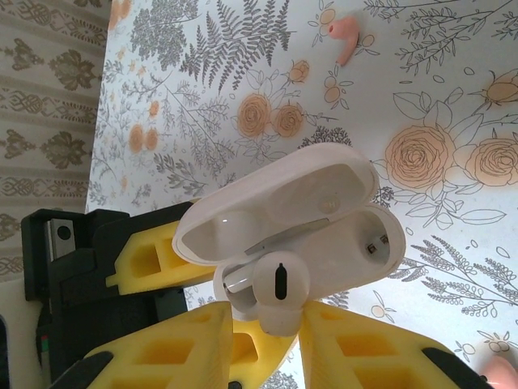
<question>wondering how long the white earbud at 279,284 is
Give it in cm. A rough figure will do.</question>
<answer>The estimate for the length of the white earbud at 279,284 is 2 centimeters.</answer>
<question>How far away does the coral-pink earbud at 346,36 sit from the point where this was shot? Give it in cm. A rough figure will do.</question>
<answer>The camera sees the coral-pink earbud at 346,36 at a depth of 22 centimeters.</answer>
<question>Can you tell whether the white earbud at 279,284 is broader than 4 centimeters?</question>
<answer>no</answer>
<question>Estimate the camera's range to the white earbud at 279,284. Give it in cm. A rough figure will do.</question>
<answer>Relative to the camera, the white earbud at 279,284 sits at a depth of 9 centimeters.</answer>
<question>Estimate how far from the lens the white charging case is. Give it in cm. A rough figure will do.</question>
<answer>Seen from the camera, the white charging case lies at a depth of 9 centimeters.</answer>
